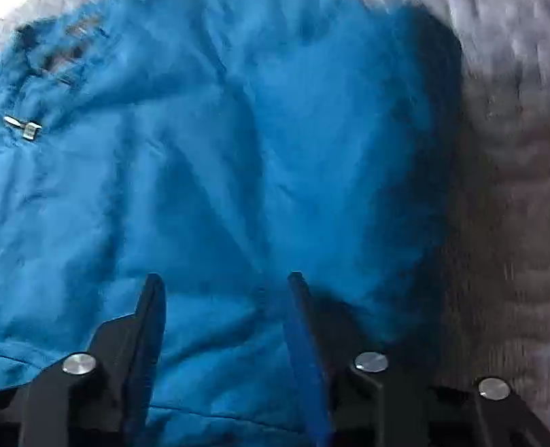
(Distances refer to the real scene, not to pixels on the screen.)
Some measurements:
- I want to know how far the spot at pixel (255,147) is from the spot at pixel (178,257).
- 2.1in
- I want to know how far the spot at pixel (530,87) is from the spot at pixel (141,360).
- 7.5in
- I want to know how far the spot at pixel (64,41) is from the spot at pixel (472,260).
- 13.0in
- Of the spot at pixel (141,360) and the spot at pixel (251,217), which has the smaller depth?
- the spot at pixel (141,360)
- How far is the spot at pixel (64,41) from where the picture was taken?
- 11.4in
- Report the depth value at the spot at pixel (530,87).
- 6.3in
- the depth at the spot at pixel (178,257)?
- 6.2in
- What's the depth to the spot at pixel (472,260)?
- 5.5in
